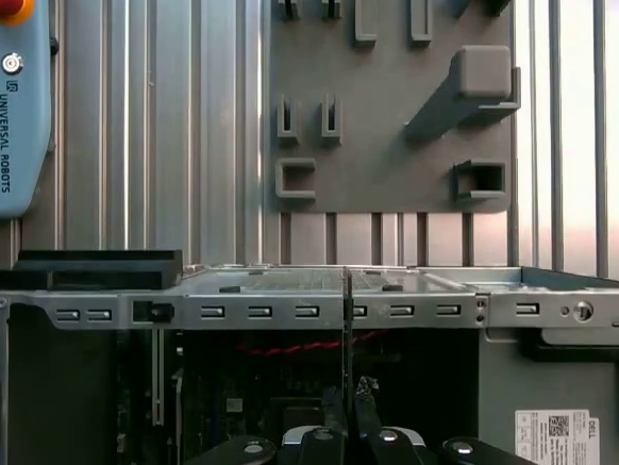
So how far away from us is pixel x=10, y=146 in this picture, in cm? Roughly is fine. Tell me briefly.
From where the picture was taken, pixel x=10, y=146 is about 34 cm away.
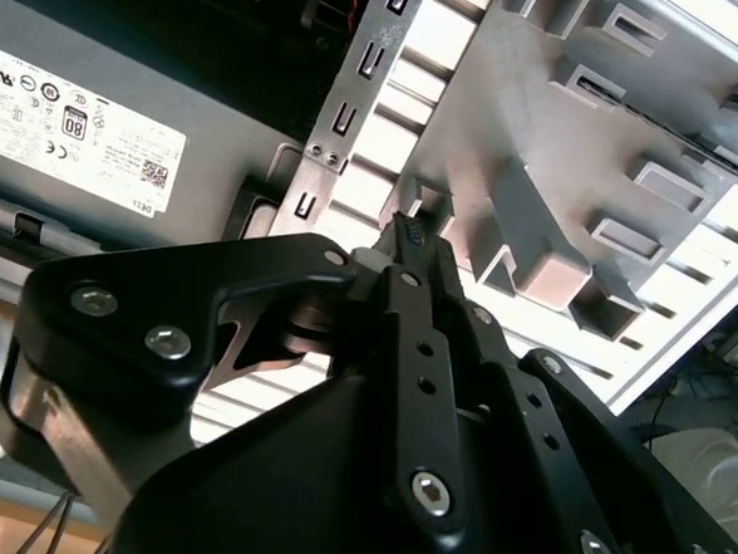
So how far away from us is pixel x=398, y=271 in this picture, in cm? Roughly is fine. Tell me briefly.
From where the picture was taken, pixel x=398, y=271 is about 12 cm away.
